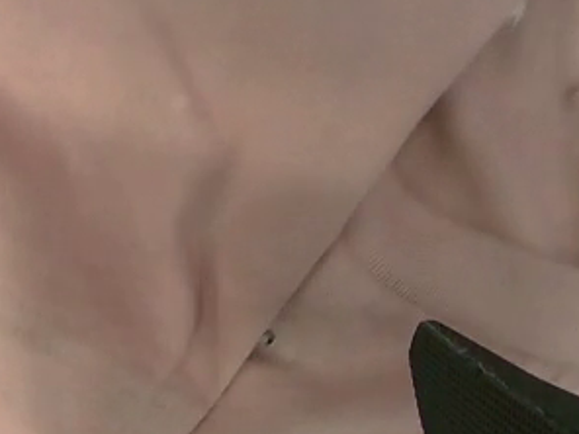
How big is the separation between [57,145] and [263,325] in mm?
71

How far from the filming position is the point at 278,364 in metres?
0.20

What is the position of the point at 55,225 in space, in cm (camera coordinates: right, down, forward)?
(-6.3, 0.2, 20.2)

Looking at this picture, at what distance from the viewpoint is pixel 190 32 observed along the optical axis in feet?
0.59

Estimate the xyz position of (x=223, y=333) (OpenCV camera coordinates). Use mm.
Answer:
(-18, 31, 204)

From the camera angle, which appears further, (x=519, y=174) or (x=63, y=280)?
(x=63, y=280)

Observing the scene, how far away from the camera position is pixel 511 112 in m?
0.18

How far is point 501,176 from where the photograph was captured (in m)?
0.18

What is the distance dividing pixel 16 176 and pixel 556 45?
0.13 metres

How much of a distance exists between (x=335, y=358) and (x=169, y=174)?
0.06m

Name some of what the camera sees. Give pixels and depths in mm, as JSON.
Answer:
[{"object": "pink fabric", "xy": [159, 18], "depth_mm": 182}]

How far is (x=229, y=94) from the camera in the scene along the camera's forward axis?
0.606 feet

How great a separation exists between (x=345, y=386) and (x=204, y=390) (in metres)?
0.04

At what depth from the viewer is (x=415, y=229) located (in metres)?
0.19

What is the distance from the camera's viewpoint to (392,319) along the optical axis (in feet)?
0.64

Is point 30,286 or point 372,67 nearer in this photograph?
point 372,67

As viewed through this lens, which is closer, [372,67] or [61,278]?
[372,67]

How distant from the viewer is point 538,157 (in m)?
0.18
